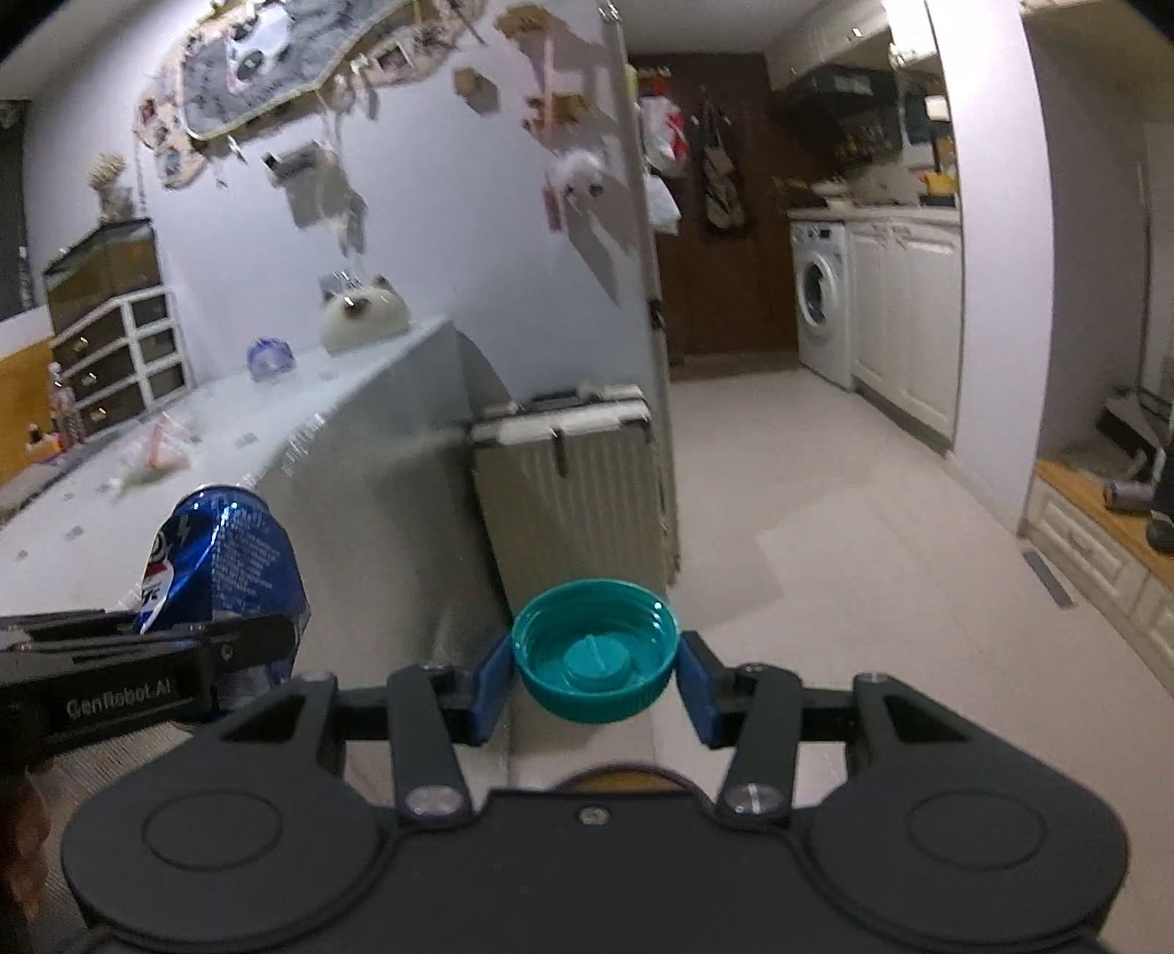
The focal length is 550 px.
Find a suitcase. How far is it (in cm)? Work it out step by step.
Location: (564, 472)
Edge pixels: (483, 512), (661, 488)
Size in pixels = √((661 − 483)² + (512 − 488)²) = 180 px
True size ≈ 34.5 cm
Depth = focal length × true size ÷ size in pixels = 550 × 34.5 ÷ 180 = 105.4 cm
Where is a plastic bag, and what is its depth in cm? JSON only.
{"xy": [662, 207], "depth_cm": 234.2}
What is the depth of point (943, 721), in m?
0.070
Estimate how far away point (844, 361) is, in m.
2.417
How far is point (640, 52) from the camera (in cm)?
232.5
